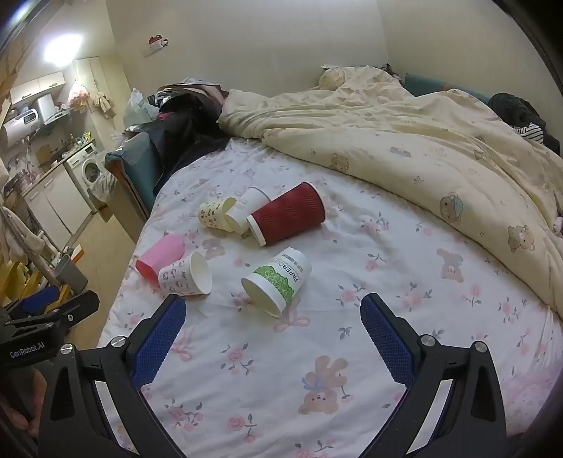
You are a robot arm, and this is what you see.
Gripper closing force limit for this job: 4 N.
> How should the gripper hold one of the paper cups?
Gently, so it doesn't get crushed
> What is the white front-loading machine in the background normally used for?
Washing clothes
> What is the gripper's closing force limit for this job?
The closing force limit is 4 N.
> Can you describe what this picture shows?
A robot gripper is over a bed with a floral and teddy bear sheet, where several paper cups lie on their sides, with a rumpled cream blanket behind them and a kitchen area to the left.
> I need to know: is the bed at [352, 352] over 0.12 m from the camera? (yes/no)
yes
